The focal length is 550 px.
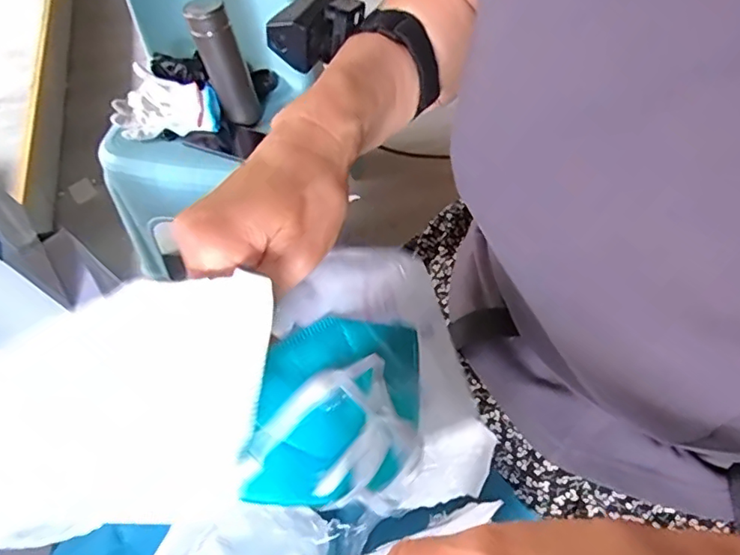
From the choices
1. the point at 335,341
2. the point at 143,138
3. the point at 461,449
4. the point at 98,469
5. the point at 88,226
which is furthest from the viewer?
the point at 88,226

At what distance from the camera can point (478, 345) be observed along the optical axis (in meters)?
0.37

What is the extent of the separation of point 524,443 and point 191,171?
0.71 meters

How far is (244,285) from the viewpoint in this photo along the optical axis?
25.8 cm

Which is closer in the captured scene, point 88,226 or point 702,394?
point 702,394

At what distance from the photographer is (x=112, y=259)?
136.8 centimetres

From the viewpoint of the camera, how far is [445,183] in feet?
3.65

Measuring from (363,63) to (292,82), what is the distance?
29.50 inches

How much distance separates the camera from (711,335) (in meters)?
0.18

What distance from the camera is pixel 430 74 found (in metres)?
0.36

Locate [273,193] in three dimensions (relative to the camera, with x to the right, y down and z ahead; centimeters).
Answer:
(-4.5, -3.9, 27.2)

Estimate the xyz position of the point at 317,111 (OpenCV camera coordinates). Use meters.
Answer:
(-0.026, -0.087, 0.305)

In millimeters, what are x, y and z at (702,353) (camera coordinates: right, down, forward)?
(119, 27, 187)

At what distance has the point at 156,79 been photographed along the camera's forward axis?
938 mm

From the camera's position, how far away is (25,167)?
1188mm

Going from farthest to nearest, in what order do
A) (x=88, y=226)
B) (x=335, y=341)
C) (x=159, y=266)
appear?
1. (x=88, y=226)
2. (x=159, y=266)
3. (x=335, y=341)

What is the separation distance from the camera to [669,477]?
0.32 metres

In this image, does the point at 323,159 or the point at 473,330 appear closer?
the point at 323,159

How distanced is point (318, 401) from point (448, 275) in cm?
19.0

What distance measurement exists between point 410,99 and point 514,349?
0.572 ft

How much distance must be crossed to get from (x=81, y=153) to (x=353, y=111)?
4.424ft

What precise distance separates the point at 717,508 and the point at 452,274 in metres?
0.25
